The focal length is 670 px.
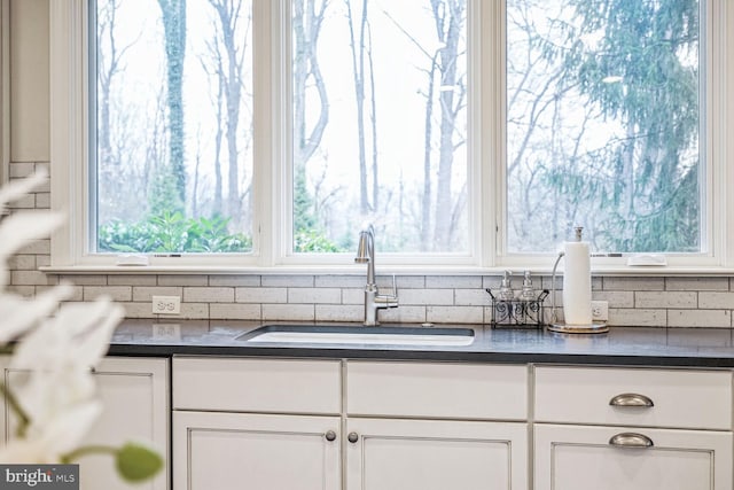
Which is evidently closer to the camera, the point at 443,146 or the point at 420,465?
the point at 420,465

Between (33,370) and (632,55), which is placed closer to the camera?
(33,370)

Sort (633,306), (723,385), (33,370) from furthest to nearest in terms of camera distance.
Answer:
(633,306) > (723,385) > (33,370)

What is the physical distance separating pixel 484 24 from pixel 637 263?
43.6 inches

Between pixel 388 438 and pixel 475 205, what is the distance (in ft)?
3.46

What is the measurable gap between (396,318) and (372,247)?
1.06 ft

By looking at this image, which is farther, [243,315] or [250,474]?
[243,315]

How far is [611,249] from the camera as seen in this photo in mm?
2650

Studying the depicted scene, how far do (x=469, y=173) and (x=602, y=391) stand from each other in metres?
1.07

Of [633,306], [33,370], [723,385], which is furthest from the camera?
[633,306]

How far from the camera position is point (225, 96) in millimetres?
2893

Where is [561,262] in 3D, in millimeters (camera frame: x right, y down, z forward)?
(763, 68, 2637)

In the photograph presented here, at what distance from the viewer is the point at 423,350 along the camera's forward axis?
2.04 m

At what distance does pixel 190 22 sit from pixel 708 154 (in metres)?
2.19

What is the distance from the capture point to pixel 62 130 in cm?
287

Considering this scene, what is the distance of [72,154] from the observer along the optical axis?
289cm

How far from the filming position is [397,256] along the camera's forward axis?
9.03ft

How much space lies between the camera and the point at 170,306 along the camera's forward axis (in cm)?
283

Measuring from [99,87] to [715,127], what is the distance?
2.56 meters

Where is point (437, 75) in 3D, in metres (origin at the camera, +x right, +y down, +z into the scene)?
(0.29, -0.70, 2.77)

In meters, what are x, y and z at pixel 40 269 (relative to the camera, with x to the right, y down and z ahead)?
(-1.39, 0.10, 2.86)

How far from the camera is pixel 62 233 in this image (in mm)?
2883

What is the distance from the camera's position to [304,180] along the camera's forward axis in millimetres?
2840
